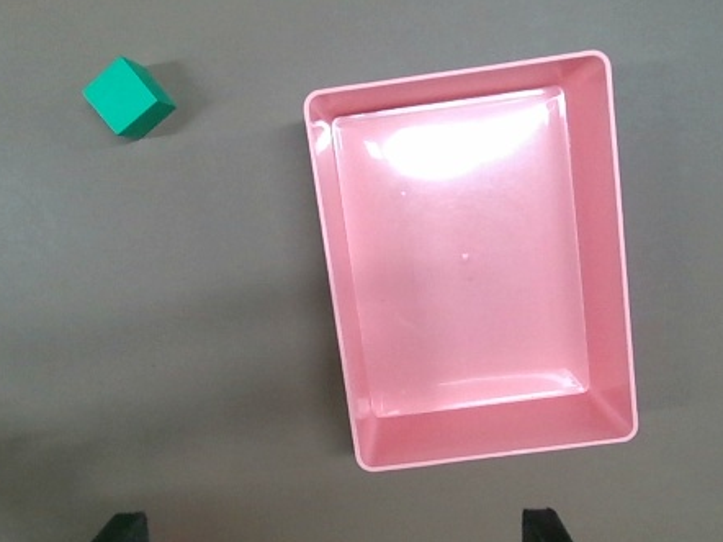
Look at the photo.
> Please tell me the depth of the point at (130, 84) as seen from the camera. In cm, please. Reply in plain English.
The point at (130, 84) has a depth from the camera of 55.6 cm.
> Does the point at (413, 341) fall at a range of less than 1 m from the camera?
Yes
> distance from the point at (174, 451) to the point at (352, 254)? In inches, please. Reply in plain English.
A straight line from the point at (174, 451) to the point at (352, 254) would be 10.9 in long.
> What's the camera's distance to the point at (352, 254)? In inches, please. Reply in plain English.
The distance from the camera to the point at (352, 254) is 24.3 in.
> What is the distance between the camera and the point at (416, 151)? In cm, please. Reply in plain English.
The z-distance from the camera to the point at (416, 151) is 59.8 cm.
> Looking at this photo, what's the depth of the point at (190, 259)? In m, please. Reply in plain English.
Along the camera's viewing axis, the point at (190, 259) is 0.626 m out.
